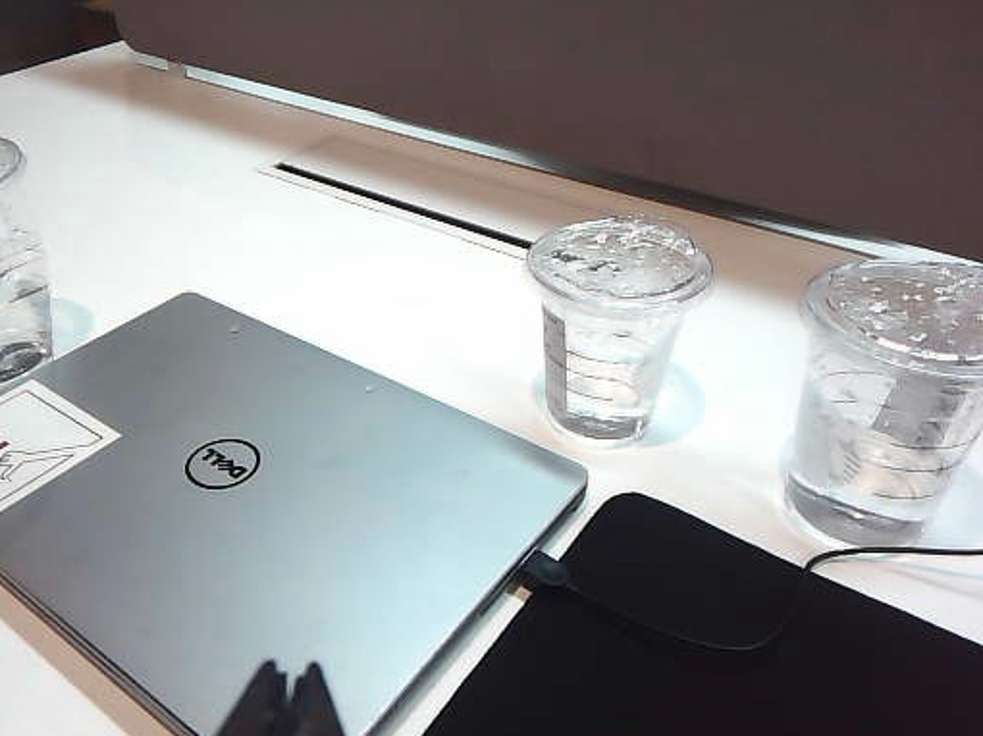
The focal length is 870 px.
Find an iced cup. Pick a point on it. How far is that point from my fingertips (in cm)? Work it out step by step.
Where the fingertips would meet: at (295, 700), depth ~ 9.6 cm
Iced cup: at (891, 409), depth ~ 38.3 cm
Forward = object depth - fingertip depth = 38.3 - 9.6 = 28.7 cm
Right of the fingertips ~ 23.2 cm
Down from the fingertips ~ -1.5 cm
Distance = sqrt(forward**2 + right**2 + down**2) = sqrt(28.7**2 + 23.2**2 + (-1.5)**2) = 36.9 cm
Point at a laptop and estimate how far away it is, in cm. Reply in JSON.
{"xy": [209, 496], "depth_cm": 45.2}
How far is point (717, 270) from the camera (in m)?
0.670
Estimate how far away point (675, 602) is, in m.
0.404
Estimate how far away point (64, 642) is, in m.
0.403
